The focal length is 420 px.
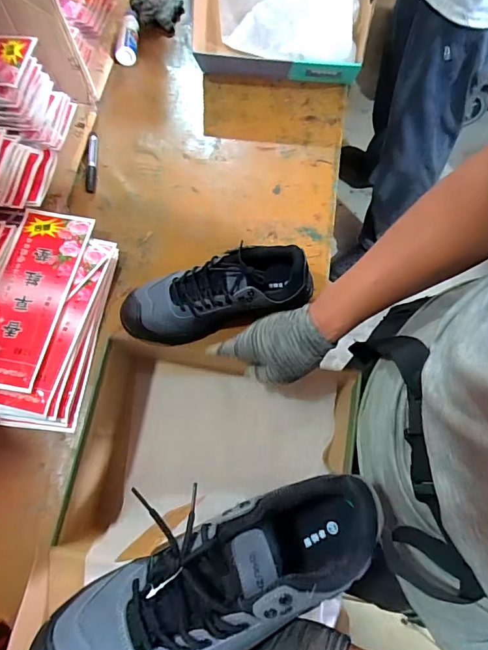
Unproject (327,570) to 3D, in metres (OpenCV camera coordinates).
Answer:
(0.065, 0.190, 0.326)

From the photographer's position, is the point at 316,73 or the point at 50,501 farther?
the point at 316,73

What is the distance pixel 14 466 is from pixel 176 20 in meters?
1.021

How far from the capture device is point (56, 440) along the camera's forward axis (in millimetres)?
630

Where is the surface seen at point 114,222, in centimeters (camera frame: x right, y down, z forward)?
(-24.0, -19.2, 78.3)

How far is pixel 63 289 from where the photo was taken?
0.663m

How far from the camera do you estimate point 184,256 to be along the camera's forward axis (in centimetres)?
75.5

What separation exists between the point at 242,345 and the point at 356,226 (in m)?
1.378

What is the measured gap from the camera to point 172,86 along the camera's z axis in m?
0.948

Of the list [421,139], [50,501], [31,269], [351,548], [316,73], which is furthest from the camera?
[421,139]

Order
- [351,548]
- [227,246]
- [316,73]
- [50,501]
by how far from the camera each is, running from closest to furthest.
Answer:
[351,548]
[50,501]
[227,246]
[316,73]

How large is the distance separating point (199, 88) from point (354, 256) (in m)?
0.808

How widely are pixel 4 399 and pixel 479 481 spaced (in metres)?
0.600

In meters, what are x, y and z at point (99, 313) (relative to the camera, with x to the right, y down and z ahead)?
(-0.237, -0.019, 0.689)

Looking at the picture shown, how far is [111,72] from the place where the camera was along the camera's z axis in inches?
36.78

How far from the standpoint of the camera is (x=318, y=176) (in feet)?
2.642

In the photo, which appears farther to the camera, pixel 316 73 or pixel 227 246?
pixel 316 73

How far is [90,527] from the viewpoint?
54.7cm

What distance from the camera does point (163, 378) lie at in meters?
0.616

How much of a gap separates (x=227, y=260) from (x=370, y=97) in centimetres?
157.8

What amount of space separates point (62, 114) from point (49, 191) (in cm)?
19.6

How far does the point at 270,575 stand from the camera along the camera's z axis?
318mm

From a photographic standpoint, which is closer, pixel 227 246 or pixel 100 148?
pixel 227 246
